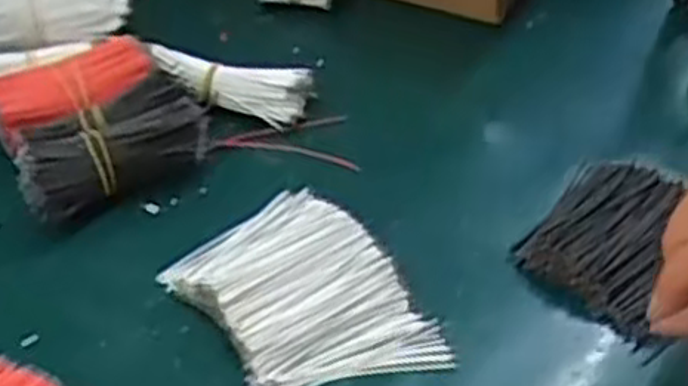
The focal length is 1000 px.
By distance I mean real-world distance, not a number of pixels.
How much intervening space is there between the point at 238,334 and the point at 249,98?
0.181 metres

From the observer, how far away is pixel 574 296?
0.462 metres

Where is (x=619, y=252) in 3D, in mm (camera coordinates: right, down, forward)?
(129, 28, 460)

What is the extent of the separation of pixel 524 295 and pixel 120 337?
0.189 m

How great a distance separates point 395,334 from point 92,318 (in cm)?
14.2

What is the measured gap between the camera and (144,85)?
550mm

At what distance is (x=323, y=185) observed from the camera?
0.527m

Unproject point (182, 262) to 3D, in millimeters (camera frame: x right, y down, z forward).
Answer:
(-79, 34, 493)

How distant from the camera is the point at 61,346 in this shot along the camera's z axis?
1.495ft

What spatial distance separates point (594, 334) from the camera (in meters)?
0.452

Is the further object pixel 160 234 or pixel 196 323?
pixel 160 234

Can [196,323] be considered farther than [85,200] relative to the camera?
No

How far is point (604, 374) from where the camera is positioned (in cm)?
43.5

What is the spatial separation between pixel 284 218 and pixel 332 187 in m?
0.039

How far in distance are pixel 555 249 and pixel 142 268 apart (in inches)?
7.86

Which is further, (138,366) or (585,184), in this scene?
(585,184)

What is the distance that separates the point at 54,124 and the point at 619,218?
11.90 inches

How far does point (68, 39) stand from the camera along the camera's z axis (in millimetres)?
619

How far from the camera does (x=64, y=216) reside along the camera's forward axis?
0.510 meters

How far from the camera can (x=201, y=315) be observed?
469 mm

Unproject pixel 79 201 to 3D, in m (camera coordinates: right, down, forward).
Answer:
(-0.134, 0.005, 0.513)
